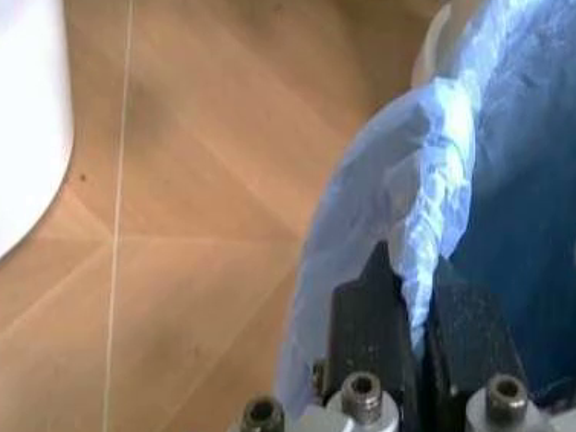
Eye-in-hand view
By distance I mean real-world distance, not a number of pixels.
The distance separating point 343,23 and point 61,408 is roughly 585 millimetres.
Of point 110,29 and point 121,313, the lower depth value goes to point 121,313.
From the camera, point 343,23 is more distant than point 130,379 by 351 millimetres.
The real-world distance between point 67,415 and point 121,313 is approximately 83 millimetres.
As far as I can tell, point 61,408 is 437 millimetres from the camera.
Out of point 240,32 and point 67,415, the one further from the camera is point 240,32.
